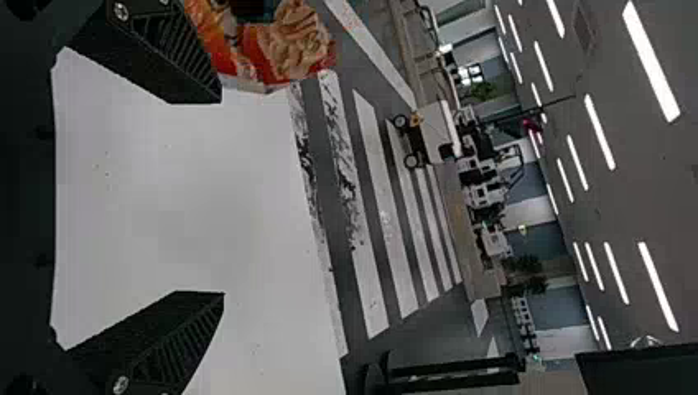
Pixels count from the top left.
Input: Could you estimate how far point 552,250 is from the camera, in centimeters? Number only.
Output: 1366.4
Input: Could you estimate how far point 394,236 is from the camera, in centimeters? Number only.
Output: 353.2
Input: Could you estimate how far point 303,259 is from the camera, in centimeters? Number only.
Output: 63.5
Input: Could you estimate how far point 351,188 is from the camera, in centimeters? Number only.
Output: 287.6
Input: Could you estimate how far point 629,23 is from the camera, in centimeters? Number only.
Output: 355.3
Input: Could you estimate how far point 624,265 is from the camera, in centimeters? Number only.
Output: 643.1
